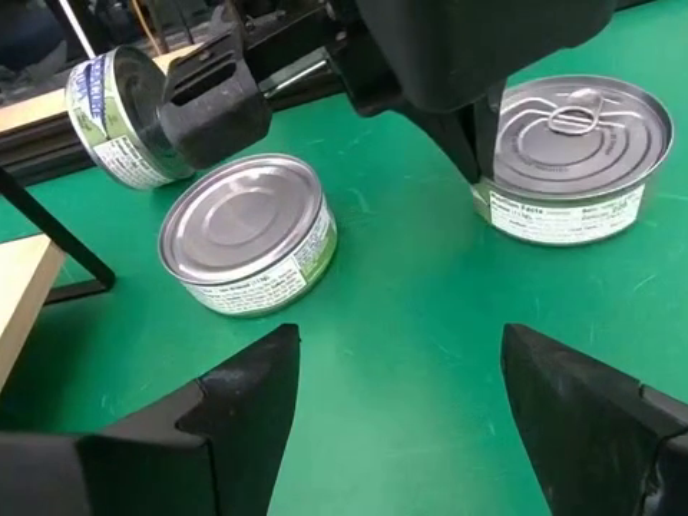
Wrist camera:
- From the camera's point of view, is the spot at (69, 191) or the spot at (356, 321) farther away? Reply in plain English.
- The spot at (69, 191), I'd say.
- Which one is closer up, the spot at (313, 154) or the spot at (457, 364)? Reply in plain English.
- The spot at (457, 364), it seems.
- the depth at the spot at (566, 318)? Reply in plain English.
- Close to 0.18 m.
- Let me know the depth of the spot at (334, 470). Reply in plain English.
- Roughly 0.17 m.
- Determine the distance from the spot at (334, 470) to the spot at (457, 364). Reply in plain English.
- Best guess: 0.06 m.
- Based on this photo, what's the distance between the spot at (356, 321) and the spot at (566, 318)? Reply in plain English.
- Just about 0.09 m.
